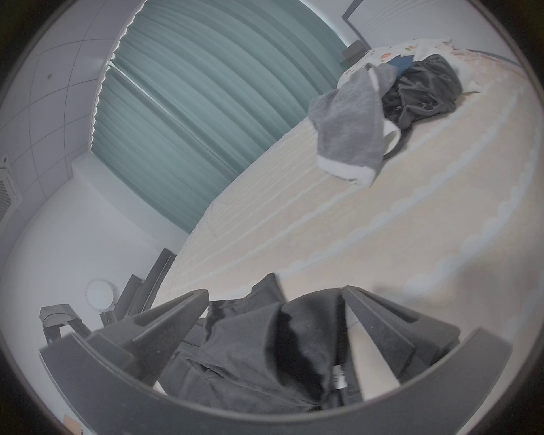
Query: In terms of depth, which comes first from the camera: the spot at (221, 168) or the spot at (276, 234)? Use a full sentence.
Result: For the spot at (221, 168) versus the spot at (276, 234), closer to the camera is the spot at (276, 234).
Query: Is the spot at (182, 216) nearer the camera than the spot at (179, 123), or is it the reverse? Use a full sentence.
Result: Looking at the spot at (182, 216) and the spot at (179, 123), the camera sits closer to the spot at (179, 123).
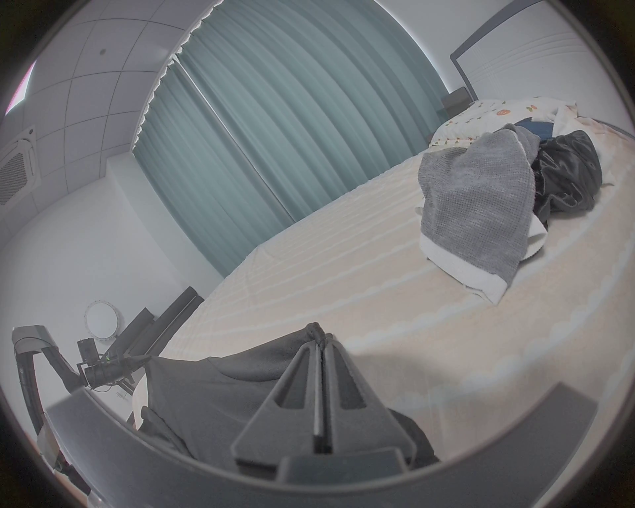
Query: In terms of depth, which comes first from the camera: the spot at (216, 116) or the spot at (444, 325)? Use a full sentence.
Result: For the spot at (216, 116) versus the spot at (444, 325), closer to the camera is the spot at (444, 325).
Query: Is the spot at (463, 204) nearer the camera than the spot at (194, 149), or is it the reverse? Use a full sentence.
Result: Looking at the spot at (463, 204) and the spot at (194, 149), the camera sits closer to the spot at (463, 204).
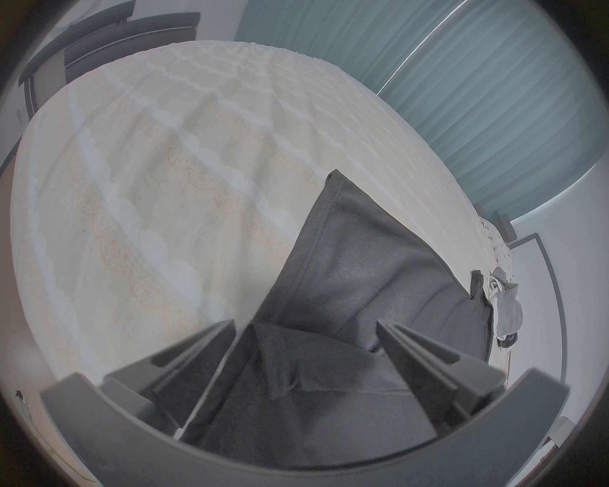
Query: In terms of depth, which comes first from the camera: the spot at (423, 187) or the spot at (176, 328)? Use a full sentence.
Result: For the spot at (423, 187) versus the spot at (176, 328), closer to the camera is the spot at (176, 328).
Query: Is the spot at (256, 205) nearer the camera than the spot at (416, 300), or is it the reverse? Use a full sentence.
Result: Looking at the spot at (256, 205) and the spot at (416, 300), the camera sits closer to the spot at (256, 205).
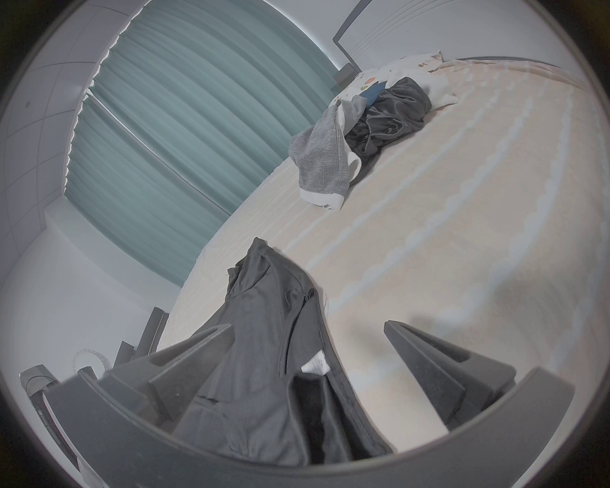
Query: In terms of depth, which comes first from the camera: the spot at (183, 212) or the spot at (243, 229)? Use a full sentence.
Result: For the spot at (183, 212) versus the spot at (243, 229), closer to the camera is the spot at (243, 229).
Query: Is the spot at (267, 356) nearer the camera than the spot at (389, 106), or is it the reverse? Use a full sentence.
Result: Looking at the spot at (267, 356) and the spot at (389, 106), the camera sits closer to the spot at (267, 356).
